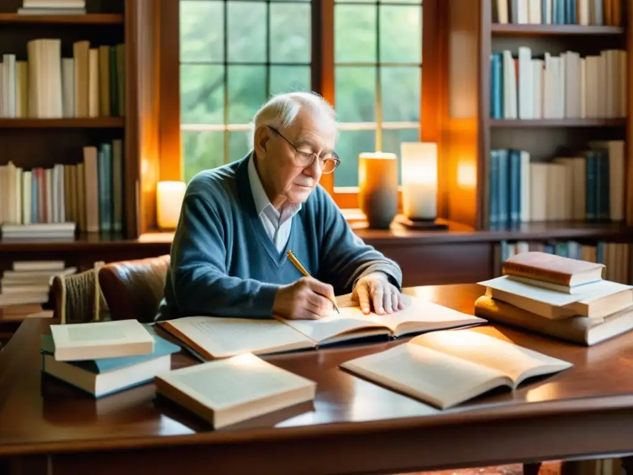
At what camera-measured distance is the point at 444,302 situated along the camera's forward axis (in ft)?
7.14

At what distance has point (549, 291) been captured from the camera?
1882 millimetres

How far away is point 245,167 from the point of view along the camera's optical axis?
2.41 m

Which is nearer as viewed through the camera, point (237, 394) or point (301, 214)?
point (237, 394)

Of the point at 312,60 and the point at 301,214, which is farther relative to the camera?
the point at 312,60

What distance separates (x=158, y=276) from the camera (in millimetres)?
2430

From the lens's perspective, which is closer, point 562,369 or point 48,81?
point 562,369

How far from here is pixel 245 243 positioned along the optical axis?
232 centimetres

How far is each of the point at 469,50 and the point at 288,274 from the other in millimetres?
1658

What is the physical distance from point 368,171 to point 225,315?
168 centimetres

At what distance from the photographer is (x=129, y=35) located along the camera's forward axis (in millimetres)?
3223

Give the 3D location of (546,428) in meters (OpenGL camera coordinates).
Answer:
(0.39, -0.32, -1.40)

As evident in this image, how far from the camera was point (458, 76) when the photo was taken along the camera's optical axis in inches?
145

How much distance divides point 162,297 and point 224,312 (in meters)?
0.55

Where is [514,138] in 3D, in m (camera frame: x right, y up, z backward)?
(0.92, 0.46, -3.87)

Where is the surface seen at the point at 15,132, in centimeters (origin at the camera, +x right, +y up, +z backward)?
(-126, 44, -349)

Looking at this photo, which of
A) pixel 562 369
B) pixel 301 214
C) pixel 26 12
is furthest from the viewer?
pixel 26 12

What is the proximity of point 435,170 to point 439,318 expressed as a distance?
5.66 ft

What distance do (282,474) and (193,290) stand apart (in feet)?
2.55

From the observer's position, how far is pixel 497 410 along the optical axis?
1.36 meters

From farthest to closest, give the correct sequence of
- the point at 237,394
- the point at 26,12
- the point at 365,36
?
the point at 365,36, the point at 26,12, the point at 237,394

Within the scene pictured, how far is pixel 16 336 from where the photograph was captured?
6.18 feet

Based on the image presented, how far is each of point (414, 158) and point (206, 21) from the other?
111 centimetres
